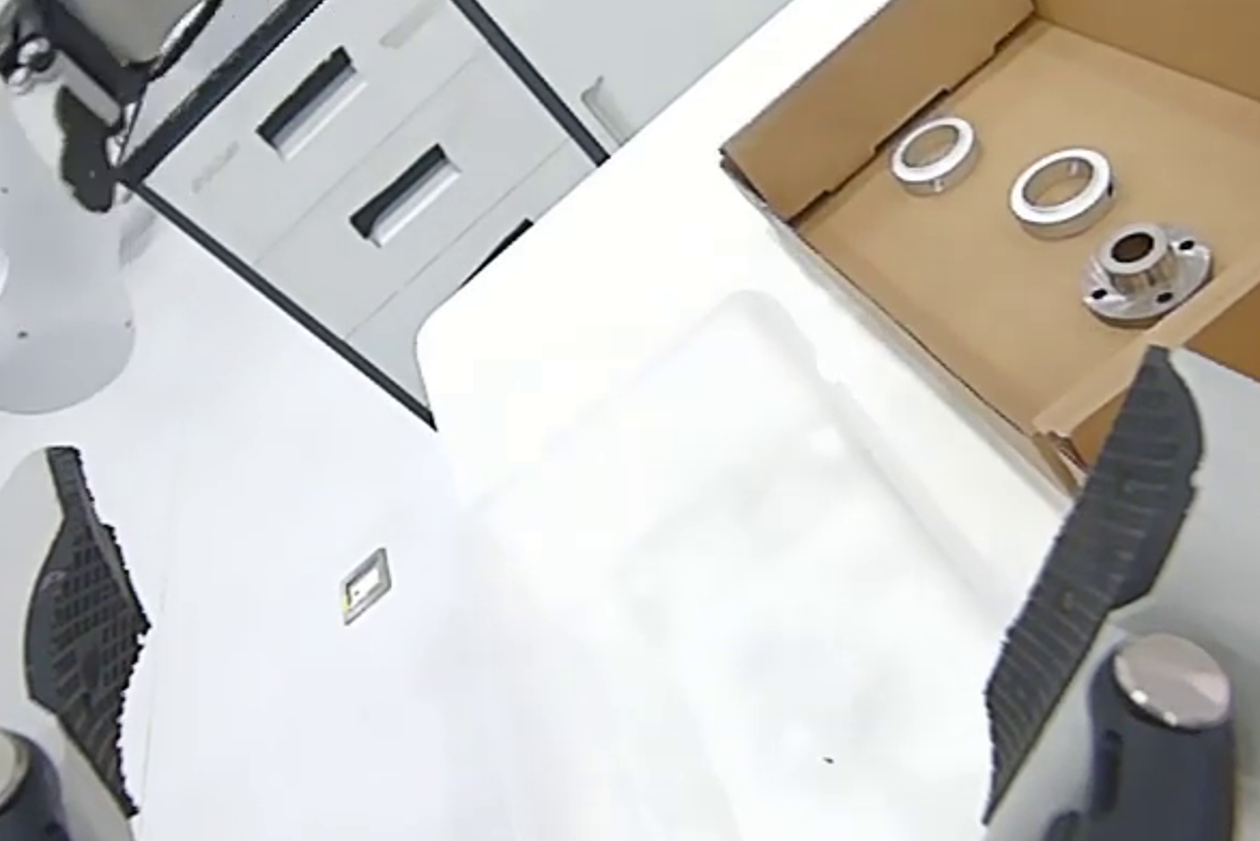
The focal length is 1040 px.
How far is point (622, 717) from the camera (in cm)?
51.0
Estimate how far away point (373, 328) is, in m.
1.140
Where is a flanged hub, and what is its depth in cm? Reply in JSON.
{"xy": [1144, 274], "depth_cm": 45.1}
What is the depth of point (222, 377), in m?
3.088
